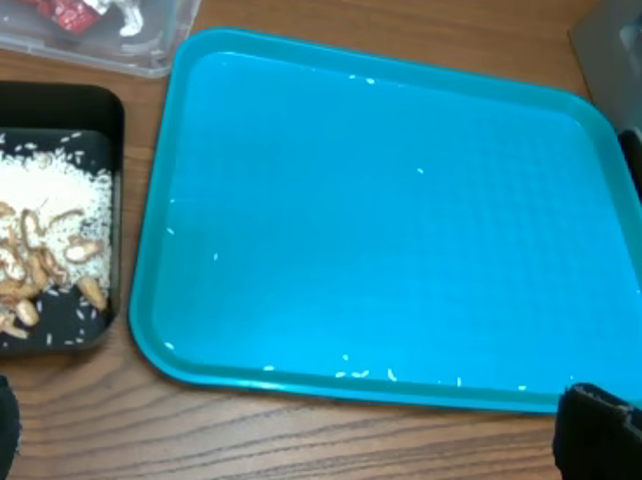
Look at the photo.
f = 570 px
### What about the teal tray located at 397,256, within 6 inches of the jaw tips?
no

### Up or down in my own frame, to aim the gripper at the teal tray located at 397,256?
down

